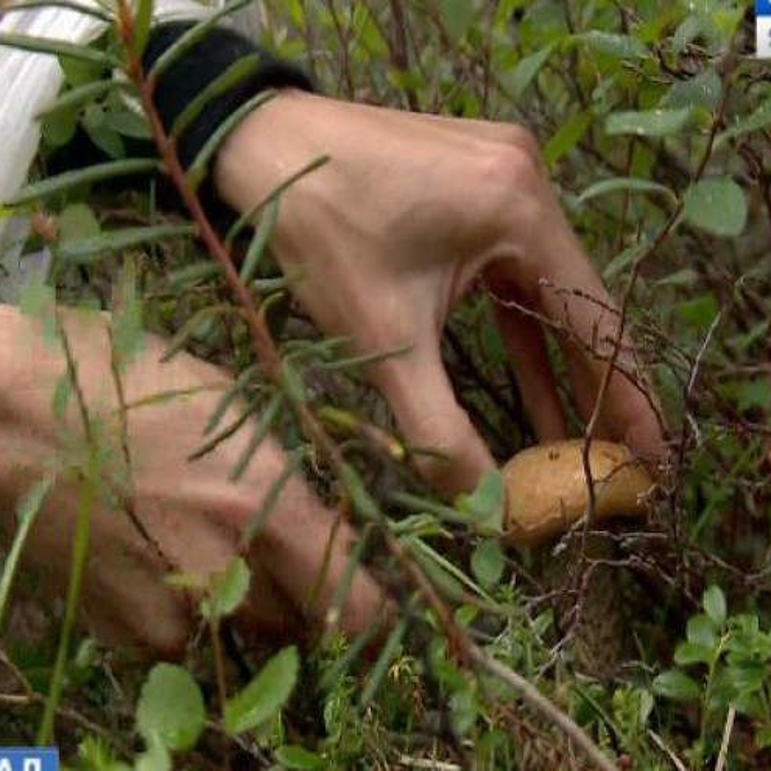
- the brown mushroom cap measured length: 4.6 centimetres.
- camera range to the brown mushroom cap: 82.2 centimetres.
